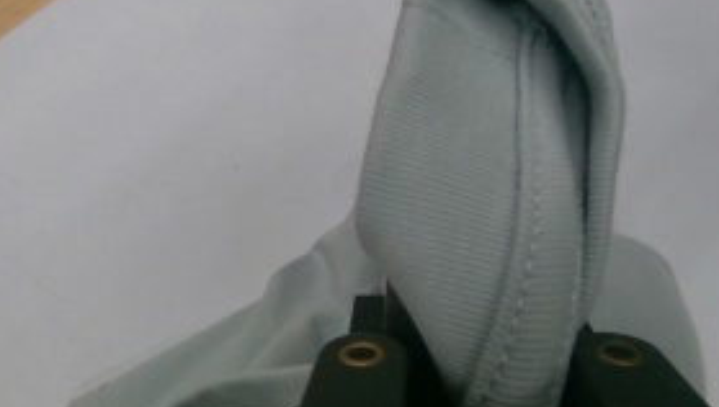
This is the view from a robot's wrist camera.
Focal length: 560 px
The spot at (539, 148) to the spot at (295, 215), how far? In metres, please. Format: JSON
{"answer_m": 0.192}
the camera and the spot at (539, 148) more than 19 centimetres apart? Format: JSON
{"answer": false}
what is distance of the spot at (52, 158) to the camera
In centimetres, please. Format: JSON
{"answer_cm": 28.2}
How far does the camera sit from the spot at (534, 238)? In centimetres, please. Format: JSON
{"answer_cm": 7.5}
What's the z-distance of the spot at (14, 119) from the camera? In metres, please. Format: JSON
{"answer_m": 0.291}
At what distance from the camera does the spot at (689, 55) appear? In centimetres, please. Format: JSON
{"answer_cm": 28.0}
